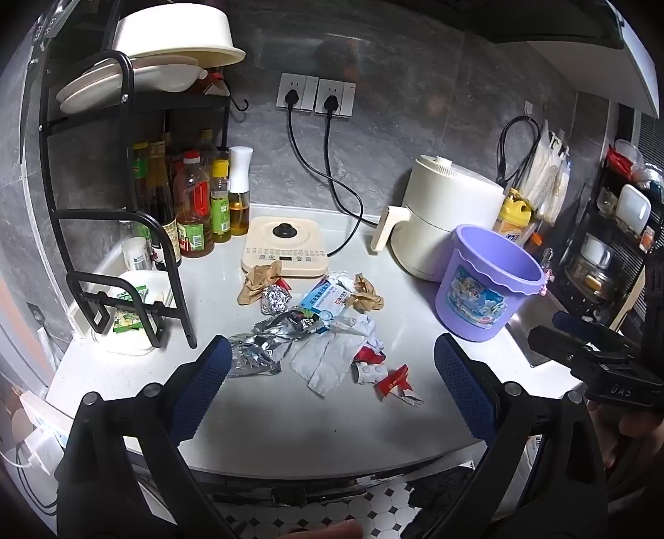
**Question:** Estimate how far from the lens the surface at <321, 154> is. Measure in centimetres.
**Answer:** 58.2

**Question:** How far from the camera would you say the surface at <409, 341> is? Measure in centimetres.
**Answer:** 40.2

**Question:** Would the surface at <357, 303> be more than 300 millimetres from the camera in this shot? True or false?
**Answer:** true

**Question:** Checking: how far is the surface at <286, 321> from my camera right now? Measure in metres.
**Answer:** 0.333

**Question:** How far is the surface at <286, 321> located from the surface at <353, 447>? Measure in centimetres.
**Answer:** 18.7

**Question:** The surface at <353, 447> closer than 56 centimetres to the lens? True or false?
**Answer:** true

